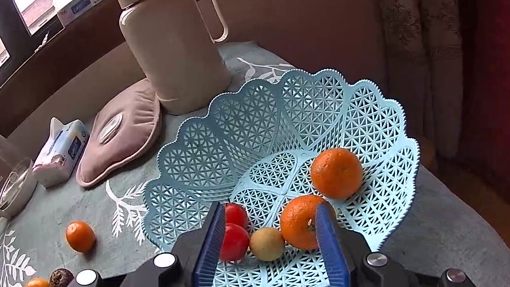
Prompt: To make the small orange located at (335, 169)'s bounding box enclose the small red fruit located at (235, 241) as well, do you extend it on the left or right side?
Options: left | right
Response: left

Prompt: Which of the small red fruit located at (235, 241) or the small orange located at (335, 169) would a right-to-left scan of the image pass over second?
Options: the small red fruit | the small orange
Response: the small red fruit

